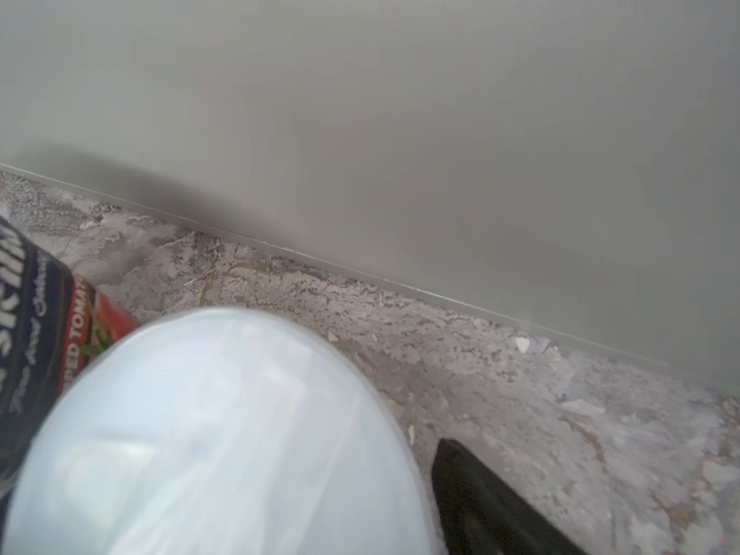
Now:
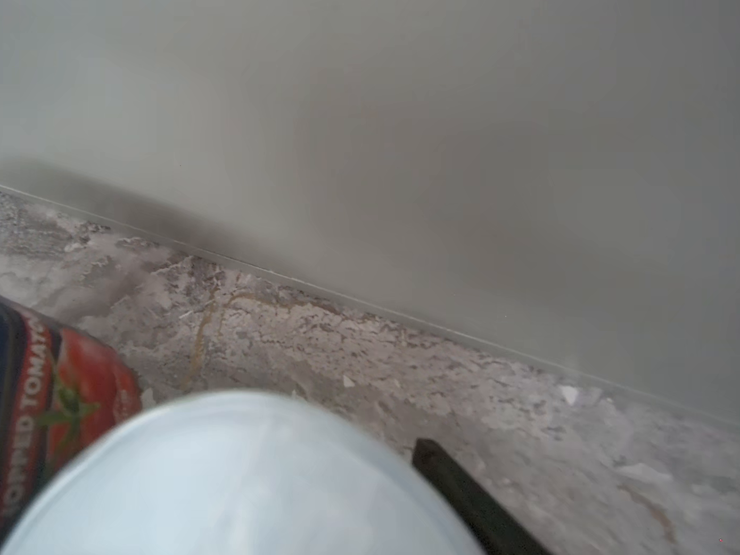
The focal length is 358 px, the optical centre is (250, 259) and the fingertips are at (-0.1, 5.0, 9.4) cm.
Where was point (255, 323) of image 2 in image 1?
[251, 289]
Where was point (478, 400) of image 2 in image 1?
[444, 350]
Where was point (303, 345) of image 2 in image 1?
[293, 307]
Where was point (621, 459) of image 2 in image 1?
[563, 396]
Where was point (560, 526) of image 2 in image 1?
[509, 451]
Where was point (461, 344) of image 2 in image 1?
[430, 304]
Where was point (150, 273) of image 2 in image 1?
[158, 247]
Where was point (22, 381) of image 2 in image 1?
[70, 316]
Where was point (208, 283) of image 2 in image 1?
[210, 255]
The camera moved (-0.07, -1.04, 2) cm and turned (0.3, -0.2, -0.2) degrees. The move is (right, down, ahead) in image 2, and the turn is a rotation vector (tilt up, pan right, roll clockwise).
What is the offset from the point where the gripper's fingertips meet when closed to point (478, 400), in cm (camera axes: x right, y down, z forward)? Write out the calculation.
Same point in image 1: (444, 350)
Lens distortion: small
With the camera's turn undone = (444, 350) rotated by (-0.3, 0.2, 0.2) degrees = (446, 353)
Disparity in y = 353 - 400 = -47 px
Pixels from centre = 353 - 259 = 94 px
Depth = (focal length * move down - pixels from centre * move ahead) / disparity = (358 * (-1.04) - 94 * 2) / (-47) = (-372.32 - 188) / (-47) = -560.32 / (-47) = 11.9 cm
Right of the camera ~ 7.6 cm
Down from the camera ~ 4.4 cm
Offset = (right, down, depth) - fingertips = (7.6, 4.4, 11.9) - (-0.1, 5.0, 9.4) = (7.7, -0.6, 2.5) cm
Between the fingers? no
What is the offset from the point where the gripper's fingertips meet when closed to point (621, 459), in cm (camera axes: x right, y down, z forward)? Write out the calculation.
Same point in image 1: (563, 396)
Lens distortion: small
With the camera's turn undone = (563, 396) rotated by (-0.3, 0.2, 0.2) degrees = (565, 400)
Disparity in y = 400 - 459 = -59 px
Pixels from centre = 400 - 259 = 141 px
Depth = (focal length * move down - pixels from centre * move ahead) / disparity = (358 * (-1.04) - 141 * 2) / (-59) = (-372.32 - 282) / (-59) = -654.32 / (-59) = 11.1 cm
Right of the camera ~ 11.5 cm
Down from the camera ~ 5.8 cm
Offset = (right, down, depth) - fingertips = (11.5, 5.8, 11.1) - (-0.1, 5.0, 9.4) = (11.6, 0.8, 1.7) cm
Between the fingers? no
